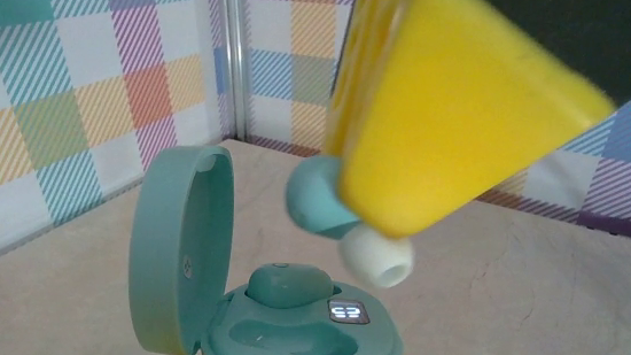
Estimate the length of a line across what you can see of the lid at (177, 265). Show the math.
True size ≈ 3.5 cm
Endpoints: (169, 353), (190, 147)
Size in pixels = sqrt((190 - 169)^2 + (353 - 147)^2) = 207 px
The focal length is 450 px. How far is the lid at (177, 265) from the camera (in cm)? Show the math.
Depth = focal length * true size / size in pixels = 450 * 3.5 / 207 = 7.6 cm
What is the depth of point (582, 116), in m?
0.063
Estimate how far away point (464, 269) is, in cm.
54.5
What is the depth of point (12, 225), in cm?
58.5
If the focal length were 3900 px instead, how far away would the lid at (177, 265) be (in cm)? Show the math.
Depth = focal length * true size / size in pixels = 3900 * 3.5 / 207 = 65.9 cm
